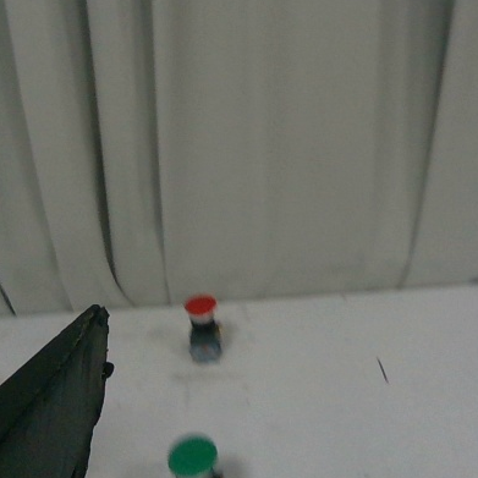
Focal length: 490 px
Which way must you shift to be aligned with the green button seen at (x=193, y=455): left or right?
Left.
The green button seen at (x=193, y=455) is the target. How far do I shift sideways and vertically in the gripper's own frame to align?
1.9 in left; 11.1 in down.
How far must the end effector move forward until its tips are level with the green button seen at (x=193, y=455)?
5.6 in.
